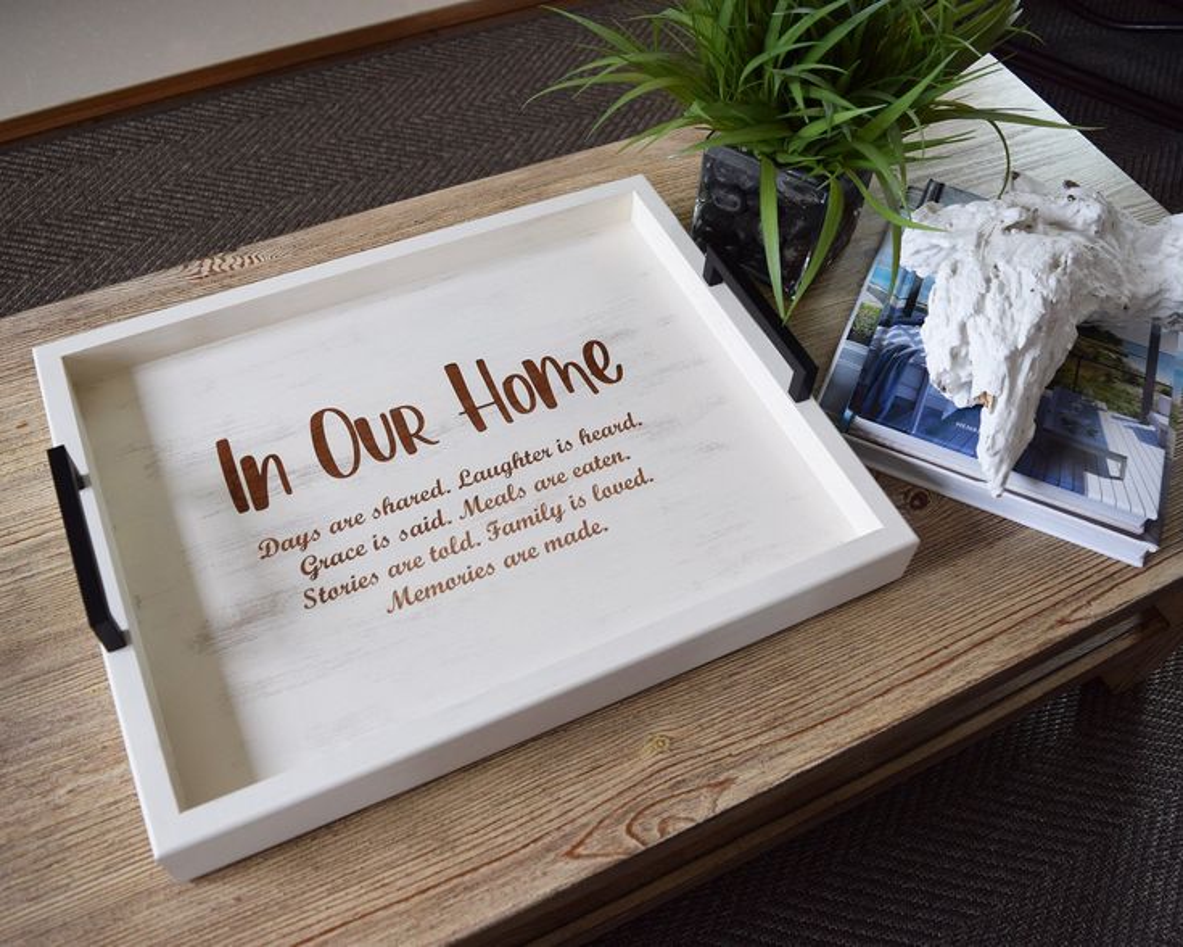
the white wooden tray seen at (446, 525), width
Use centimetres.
Maybe 33.1 centimetres.
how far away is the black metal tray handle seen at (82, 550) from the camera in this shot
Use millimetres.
Looks like 906 millimetres.
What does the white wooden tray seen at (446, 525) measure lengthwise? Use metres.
Looks like 0.486 metres.
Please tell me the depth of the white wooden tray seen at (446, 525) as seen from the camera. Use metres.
0.971 metres or so.
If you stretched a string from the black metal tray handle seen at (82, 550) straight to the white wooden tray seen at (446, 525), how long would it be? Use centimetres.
They're about 22.2 centimetres apart.
